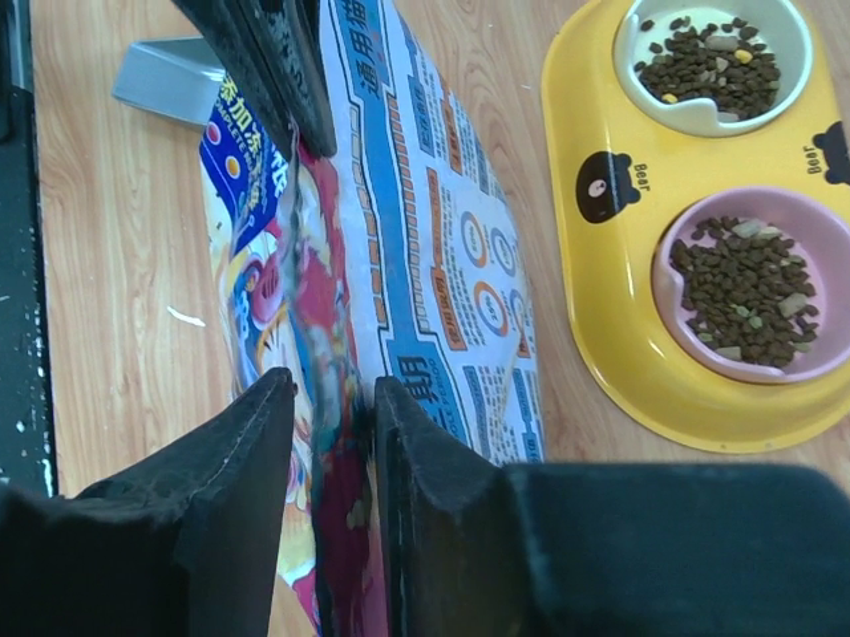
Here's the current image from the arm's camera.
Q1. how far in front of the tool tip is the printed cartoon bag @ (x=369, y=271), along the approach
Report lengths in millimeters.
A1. 33mm from the fingertips.

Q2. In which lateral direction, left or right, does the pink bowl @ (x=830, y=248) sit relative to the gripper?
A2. My answer: right.

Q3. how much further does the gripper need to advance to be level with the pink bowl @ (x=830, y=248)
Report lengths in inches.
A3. 7.4in in the pointing direction.

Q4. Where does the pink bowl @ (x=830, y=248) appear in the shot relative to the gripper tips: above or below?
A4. In the shot, the pink bowl @ (x=830, y=248) is above the gripper tips.

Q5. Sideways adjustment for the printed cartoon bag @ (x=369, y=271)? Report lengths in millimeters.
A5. About 10mm right.

